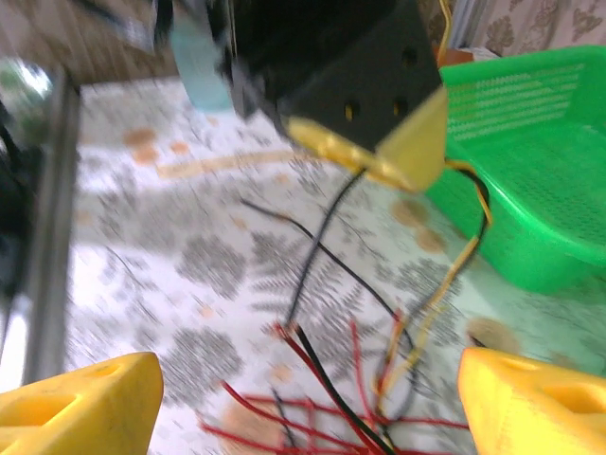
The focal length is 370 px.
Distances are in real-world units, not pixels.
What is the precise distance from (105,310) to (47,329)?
4.1 centimetres

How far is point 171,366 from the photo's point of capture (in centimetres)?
26.4

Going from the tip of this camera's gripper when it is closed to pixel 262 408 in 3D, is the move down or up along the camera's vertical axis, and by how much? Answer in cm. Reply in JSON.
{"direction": "down", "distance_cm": 8.6}

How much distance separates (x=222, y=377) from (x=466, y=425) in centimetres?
17.0

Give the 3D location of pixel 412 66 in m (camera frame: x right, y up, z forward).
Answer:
(0.037, 0.055, 0.127)

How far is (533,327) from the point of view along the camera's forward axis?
300mm

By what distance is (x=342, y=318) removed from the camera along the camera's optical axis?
0.975 feet

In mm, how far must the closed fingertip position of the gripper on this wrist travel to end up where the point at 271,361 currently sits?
190

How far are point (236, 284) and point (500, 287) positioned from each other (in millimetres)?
231

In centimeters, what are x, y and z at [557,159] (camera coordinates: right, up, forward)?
(31.3, 8.4, 45.5)

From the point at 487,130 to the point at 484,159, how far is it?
0.136ft

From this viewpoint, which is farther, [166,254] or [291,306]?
[166,254]

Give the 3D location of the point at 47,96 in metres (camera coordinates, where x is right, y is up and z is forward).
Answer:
(-0.311, 0.158, 0.441)

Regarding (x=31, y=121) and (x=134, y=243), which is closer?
(x=134, y=243)

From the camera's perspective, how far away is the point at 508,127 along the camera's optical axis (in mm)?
472

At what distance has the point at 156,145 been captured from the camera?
0.441m

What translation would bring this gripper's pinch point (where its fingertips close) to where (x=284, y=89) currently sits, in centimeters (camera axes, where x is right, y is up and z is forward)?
(-0.8, 8.2, 3.2)

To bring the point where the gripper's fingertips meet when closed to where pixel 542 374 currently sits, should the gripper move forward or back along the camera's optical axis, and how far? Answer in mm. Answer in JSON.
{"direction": "back", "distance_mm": 20}

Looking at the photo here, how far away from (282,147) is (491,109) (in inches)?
10.11

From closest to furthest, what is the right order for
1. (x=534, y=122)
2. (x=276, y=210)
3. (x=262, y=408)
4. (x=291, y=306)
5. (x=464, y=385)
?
1. (x=464, y=385)
2. (x=262, y=408)
3. (x=291, y=306)
4. (x=276, y=210)
5. (x=534, y=122)

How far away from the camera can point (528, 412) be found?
0.218 feet

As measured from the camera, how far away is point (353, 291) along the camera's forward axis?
12.42 inches

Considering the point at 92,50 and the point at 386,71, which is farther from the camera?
the point at 92,50

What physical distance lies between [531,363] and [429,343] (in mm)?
221

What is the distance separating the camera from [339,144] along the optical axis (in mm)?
130

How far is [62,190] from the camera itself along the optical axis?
0.380m

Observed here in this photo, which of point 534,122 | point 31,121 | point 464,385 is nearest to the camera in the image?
point 464,385
